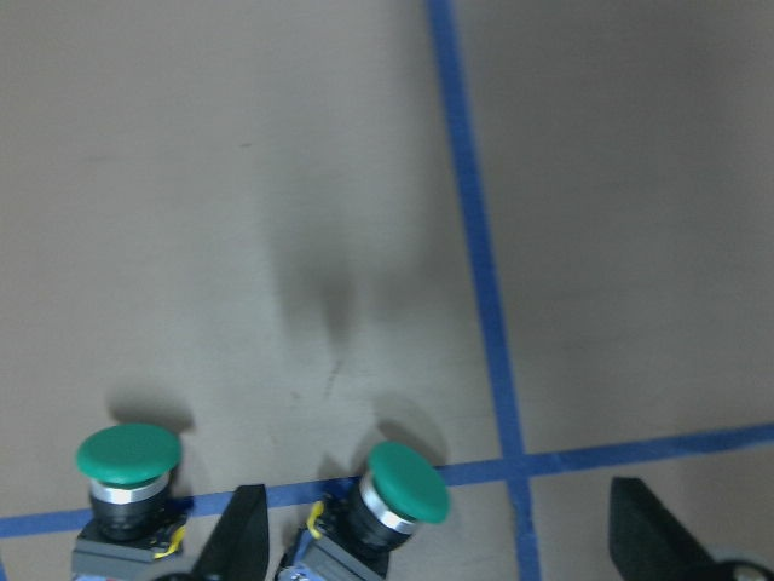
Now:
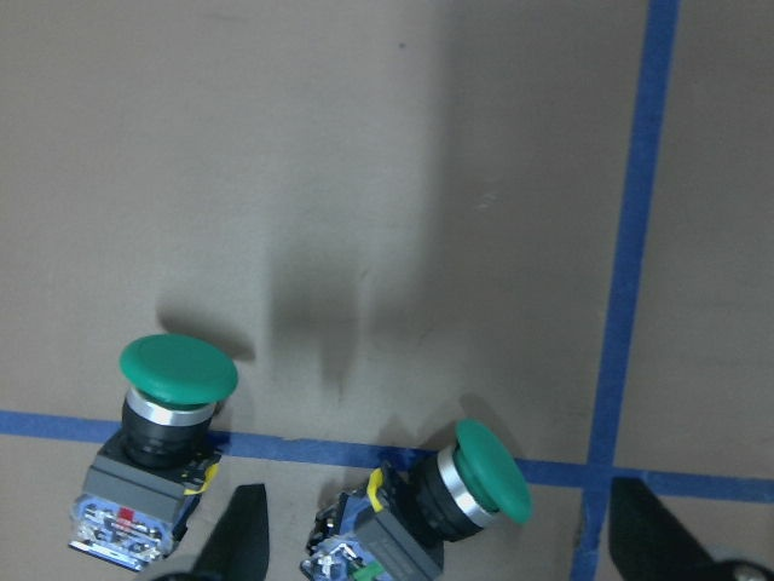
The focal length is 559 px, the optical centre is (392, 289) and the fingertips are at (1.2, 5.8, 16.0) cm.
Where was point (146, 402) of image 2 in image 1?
[105, 488]
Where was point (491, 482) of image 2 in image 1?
[402, 496]
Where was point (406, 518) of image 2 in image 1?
[346, 540]
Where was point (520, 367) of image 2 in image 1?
[422, 385]
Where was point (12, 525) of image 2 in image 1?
out of view
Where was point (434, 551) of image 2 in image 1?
[378, 562]
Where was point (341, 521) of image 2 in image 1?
[295, 553]
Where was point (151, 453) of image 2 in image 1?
[119, 529]
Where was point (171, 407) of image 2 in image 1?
[127, 487]
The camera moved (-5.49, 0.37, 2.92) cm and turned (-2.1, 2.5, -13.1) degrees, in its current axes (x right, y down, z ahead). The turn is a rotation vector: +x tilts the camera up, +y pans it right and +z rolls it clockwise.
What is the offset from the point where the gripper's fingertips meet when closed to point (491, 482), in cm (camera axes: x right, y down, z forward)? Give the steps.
In image 1: (402, 496)
Lens distortion: small
Without the rotation = (402, 496) rotated by (2.1, -2.5, 13.1) degrees = (333, 468)
Parallax in x = 333 - 491 = -158 px
Pixels from centre = 333 - 392 = -59 px
Depth = (focal length * move right - pixels from centre * move ahead) / parallax = (559 * (-5.49) - (-59) * 2.92) / (-158) = (-3068.91 - (-172.28)) / (-158) = -2896.63 / (-158) = 18.3 cm
Right of the camera = (x - centre x) * depth / focal length = (491 - 392) * 18.3 / 559 = 3.2 cm
Down from the camera = (y - centre y) * depth / focal length = (482 - 289) * 18.3 / 559 = 6.3 cm
Offset = (right, down, depth) - fingertips = (3.2, 6.3, 18.3) - (1.2, 5.8, 16.0) = (2.0, 0.5, 2.3) cm
If I closed now, would that point be between the fingertips? no
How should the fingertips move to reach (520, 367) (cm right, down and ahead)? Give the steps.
In image 1: (422, 385)
Lens distortion: small
Without the rotation = (422, 385) rotated by (2.1, -2.5, 13.1) degrees = (378, 366)
Parallax in x = 378 - 520 = -142 px
Pixels from centre = 378 - 392 = -14 px
Depth = (focal length * move right - pixels from centre * move ahead) / parallax = (559 * (-5.49) - (-14) * 2.92) / (-142) = (-3068.91 - (-40.88)) / (-142) = -3028.03 / (-142) = 21.3 cm
Right of the camera = (x - centre x) * depth / focal length = (520 - 392) * 21.3 / 559 = 4.9 cm
Down from the camera = (y - centre y) * depth / focal length = (367 - 289) * 21.3 / 559 = 3.0 cm
Offset = (right, down, depth) - fingertips = (4.9, 3.0, 21.3) - (1.2, 5.8, 16.0) = (3.7, -2.8, 5.3) cm
If I closed now, would that point be between the fingertips? no
